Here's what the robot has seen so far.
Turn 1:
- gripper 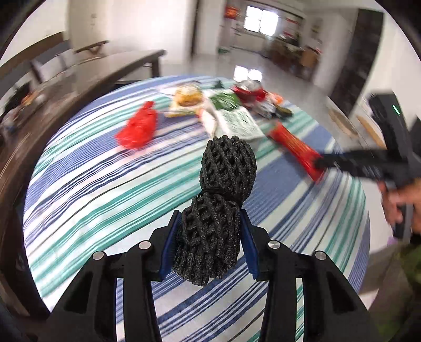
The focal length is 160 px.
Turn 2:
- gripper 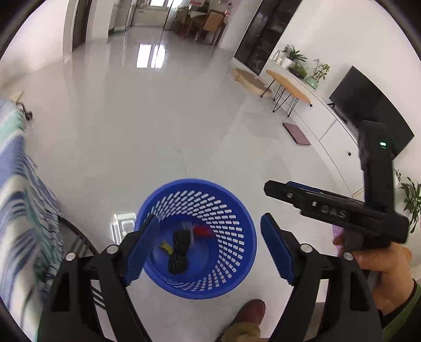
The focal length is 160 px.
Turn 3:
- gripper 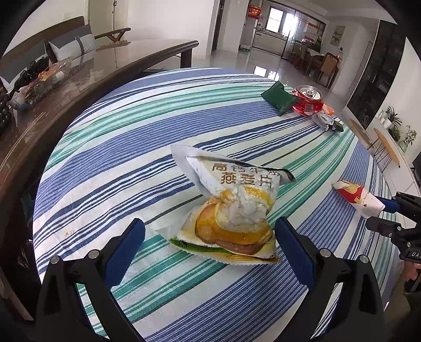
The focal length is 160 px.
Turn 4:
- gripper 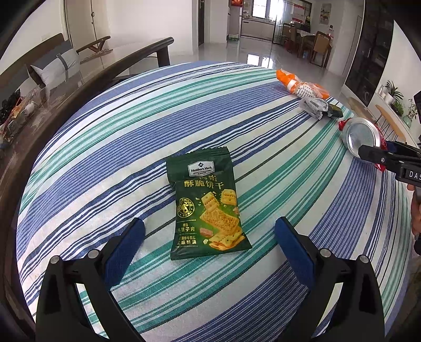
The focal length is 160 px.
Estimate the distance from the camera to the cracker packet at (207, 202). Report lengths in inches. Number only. 4.2
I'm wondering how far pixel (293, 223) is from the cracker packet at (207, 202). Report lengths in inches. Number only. 2.8
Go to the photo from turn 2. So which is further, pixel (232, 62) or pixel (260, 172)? pixel (232, 62)
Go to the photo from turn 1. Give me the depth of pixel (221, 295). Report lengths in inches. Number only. 4.5
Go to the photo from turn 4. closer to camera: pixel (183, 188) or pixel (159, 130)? pixel (183, 188)
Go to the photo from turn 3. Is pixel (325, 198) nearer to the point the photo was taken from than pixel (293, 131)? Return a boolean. true
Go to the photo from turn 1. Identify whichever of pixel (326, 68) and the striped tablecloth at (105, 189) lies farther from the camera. pixel (326, 68)
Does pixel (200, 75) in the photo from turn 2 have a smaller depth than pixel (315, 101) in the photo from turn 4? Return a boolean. false
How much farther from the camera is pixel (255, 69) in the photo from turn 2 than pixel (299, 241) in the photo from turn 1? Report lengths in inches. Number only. 65.0
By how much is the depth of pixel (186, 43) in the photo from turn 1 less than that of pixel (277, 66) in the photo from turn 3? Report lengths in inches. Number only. 31.6
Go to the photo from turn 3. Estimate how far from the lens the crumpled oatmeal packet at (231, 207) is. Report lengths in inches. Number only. 3.4
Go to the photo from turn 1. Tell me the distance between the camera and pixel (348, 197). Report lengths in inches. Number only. 8.0
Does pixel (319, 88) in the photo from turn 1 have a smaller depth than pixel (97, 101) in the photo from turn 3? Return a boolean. false
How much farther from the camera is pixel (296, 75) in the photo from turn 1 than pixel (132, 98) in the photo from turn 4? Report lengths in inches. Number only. 107.7
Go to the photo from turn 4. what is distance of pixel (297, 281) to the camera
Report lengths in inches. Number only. 3.4
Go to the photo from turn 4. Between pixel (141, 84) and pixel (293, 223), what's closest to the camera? pixel (293, 223)
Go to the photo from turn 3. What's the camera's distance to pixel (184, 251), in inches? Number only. 4.4
